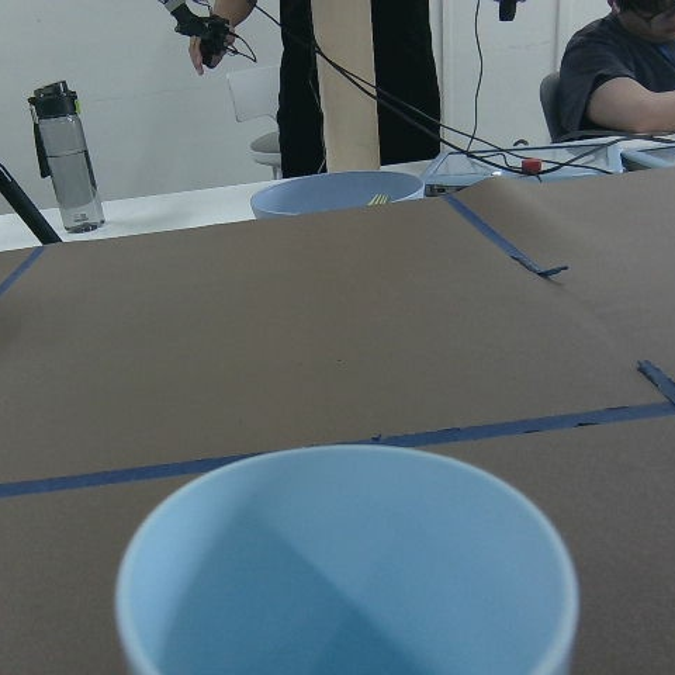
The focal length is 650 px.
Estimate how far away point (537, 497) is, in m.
0.246
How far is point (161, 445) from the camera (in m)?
0.307
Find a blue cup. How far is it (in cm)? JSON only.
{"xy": [333, 558], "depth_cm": 17.4}
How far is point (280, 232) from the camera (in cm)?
59.8
